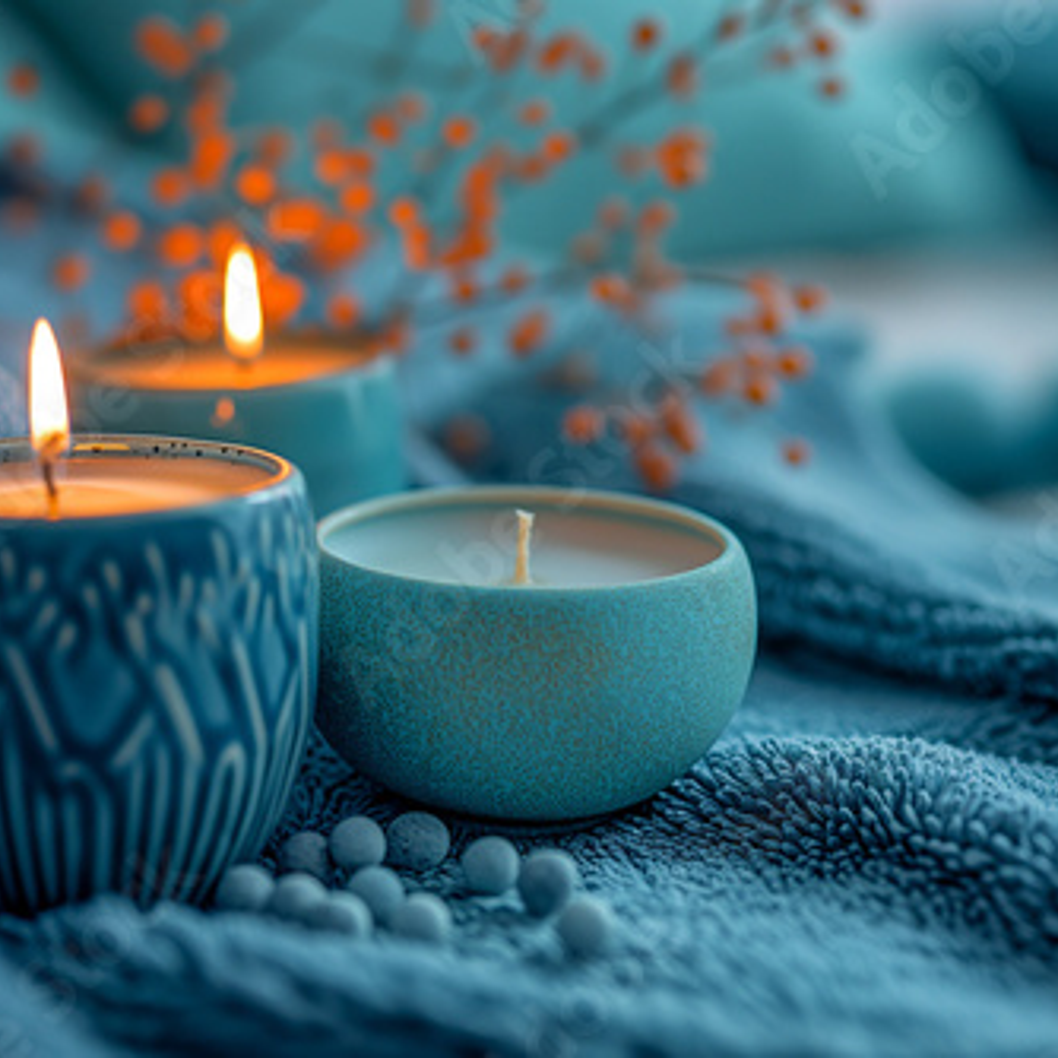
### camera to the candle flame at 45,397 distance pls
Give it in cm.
38.5 cm

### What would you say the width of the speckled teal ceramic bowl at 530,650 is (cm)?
7.9 cm

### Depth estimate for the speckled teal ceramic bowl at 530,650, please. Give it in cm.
40.1 cm

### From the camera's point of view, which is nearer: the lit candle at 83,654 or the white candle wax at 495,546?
the lit candle

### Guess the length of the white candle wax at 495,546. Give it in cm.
8.4 cm

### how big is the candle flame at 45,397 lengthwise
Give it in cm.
2.4 cm

